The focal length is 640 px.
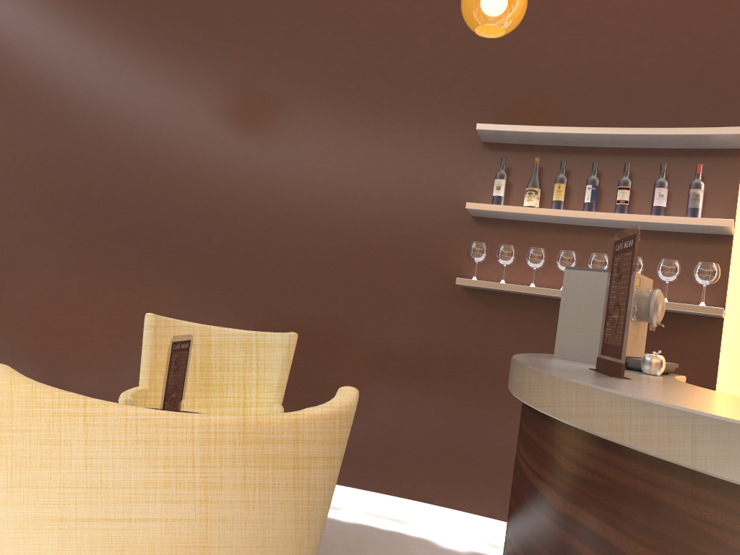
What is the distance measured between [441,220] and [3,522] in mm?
3049

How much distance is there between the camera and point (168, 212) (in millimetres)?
4019

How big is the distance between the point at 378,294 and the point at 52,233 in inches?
81.3

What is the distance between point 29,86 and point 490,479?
3675 millimetres

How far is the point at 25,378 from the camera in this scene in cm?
106

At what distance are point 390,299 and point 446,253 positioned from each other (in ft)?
1.43

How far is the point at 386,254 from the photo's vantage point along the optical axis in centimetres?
388

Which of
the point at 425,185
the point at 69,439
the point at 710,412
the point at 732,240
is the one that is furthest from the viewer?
the point at 425,185

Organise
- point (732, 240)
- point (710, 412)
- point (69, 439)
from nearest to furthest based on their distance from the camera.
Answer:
point (69, 439), point (710, 412), point (732, 240)

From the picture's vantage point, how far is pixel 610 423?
128 centimetres

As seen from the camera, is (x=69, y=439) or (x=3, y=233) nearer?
(x=69, y=439)

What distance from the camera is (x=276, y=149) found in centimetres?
401

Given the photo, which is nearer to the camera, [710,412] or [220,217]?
[710,412]

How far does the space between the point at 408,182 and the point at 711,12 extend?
1842mm

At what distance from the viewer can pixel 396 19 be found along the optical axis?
13.0 feet

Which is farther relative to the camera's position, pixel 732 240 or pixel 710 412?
pixel 732 240

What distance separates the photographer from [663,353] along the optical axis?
3333 mm

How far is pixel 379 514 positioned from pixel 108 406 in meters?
2.97

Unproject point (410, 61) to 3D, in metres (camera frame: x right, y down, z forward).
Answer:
(0.25, -1.32, 3.93)

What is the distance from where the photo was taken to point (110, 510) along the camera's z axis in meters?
1.02

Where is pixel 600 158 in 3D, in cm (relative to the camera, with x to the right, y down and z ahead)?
(128, -66, 356)

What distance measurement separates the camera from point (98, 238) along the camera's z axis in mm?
4004

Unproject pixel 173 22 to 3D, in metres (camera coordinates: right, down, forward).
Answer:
(-1.25, -1.62, 4.07)
